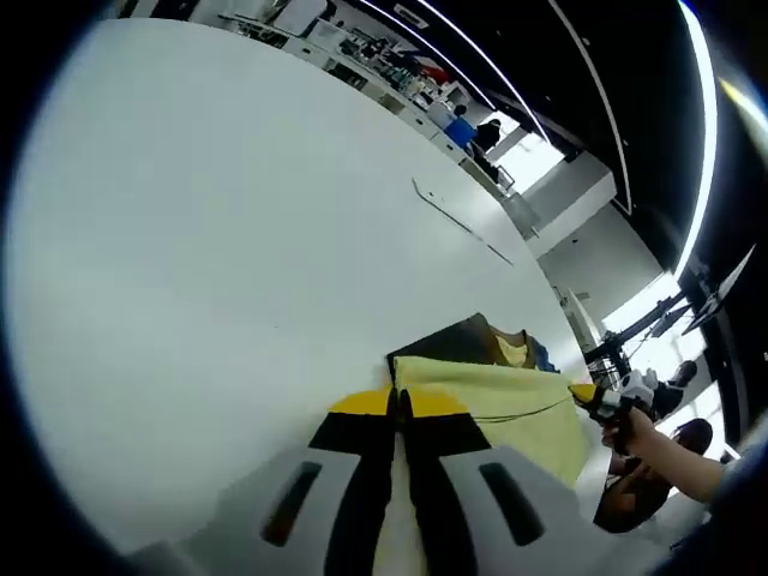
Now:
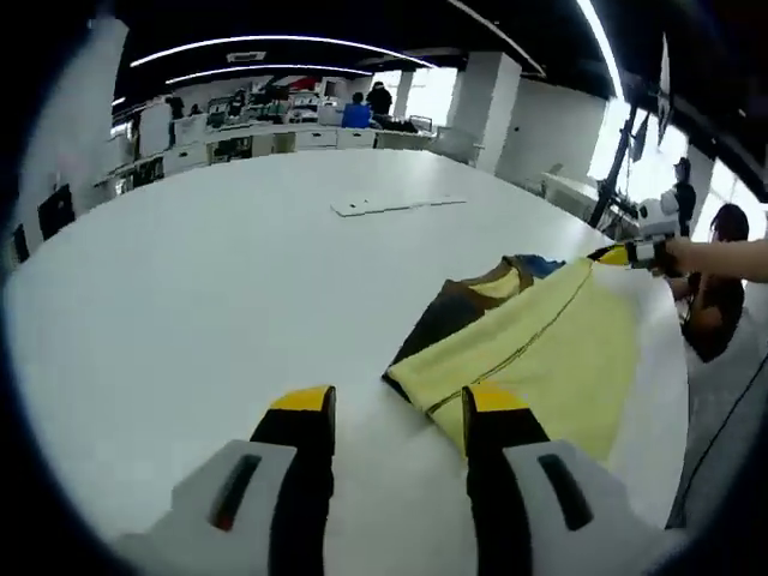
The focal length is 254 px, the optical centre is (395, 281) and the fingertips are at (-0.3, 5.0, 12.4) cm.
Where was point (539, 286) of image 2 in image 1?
[534, 374]
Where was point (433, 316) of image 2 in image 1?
[452, 335]
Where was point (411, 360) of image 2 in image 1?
[417, 360]
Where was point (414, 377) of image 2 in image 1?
[410, 376]
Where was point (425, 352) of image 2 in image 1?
[430, 361]
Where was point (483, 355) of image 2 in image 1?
[467, 397]
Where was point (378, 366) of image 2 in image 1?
[387, 342]
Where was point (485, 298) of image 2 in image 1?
[500, 352]
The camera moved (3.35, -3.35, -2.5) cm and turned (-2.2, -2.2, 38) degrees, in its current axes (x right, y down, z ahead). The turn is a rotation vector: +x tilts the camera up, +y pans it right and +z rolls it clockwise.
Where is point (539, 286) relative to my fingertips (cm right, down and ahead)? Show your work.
Same point in image 1: (534, 374)
Lens distortion: too large to triangulate
Depth by eye: about 27.6 cm
Right of the camera: about 17.6 cm
Down from the camera: about 0.6 cm
Offset = (right, down, depth) - fingertips = (17.6, 0.6, 27.6) - (-0.3, 5.0, 12.4) = (17.9, -4.4, 15.2) cm
Between the fingers? no
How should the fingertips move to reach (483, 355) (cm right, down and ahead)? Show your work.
Same point in image 1: (467, 397)
Lens distortion: too large to triangulate
Depth by eye: about 18.4 cm
Right of the camera: about 6.8 cm
Down from the camera: about 5.8 cm
Offset = (right, down, depth) - fingertips = (6.8, 5.8, 18.4) - (-0.3, 5.0, 12.4) = (7.1, 0.8, 6.0) cm
Between the fingers? no
